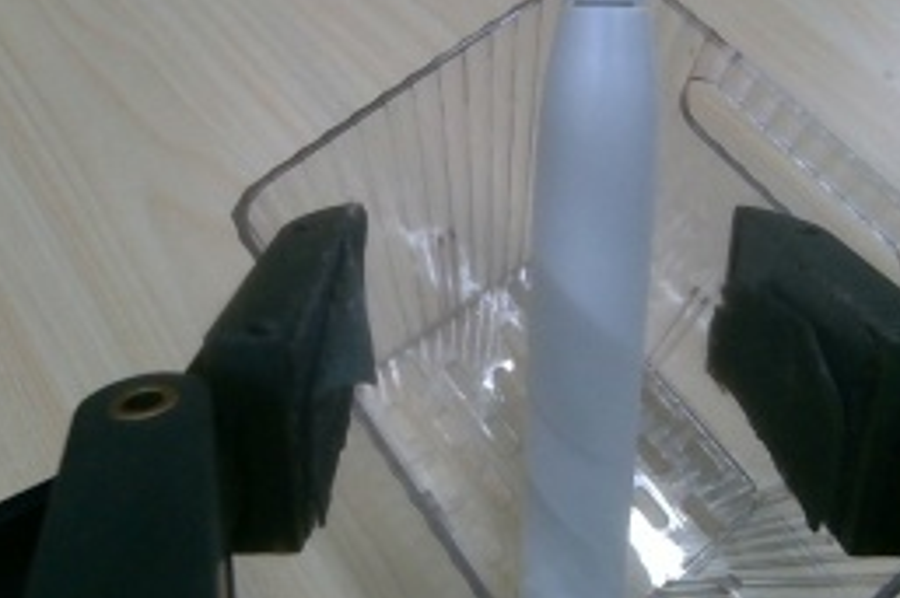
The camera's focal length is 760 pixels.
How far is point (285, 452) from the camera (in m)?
0.07
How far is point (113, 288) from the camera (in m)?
0.24
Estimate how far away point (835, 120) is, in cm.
27.2
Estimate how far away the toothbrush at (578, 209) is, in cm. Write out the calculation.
True size ~ 2.1 cm
Opposite edges: (533, 208), (649, 211)
Size in pixels = sqrt((649 - 533)**2 + (211 - 208)**2) = 116 px
Depth = focal length * true size / size in pixels = 760 * 2.1 / 116 = 13.8 cm
